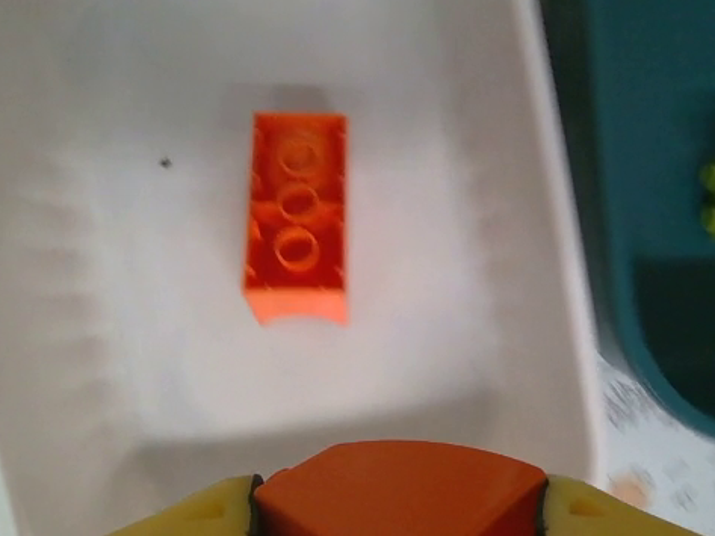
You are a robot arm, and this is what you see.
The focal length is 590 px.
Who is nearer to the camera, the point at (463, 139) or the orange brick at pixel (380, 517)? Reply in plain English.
The orange brick at pixel (380, 517) is closer.
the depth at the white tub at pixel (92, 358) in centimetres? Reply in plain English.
20.2 cm, roughly.
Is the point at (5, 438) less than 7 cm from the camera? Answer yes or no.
No
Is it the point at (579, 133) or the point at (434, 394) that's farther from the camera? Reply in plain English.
Looks like the point at (434, 394).
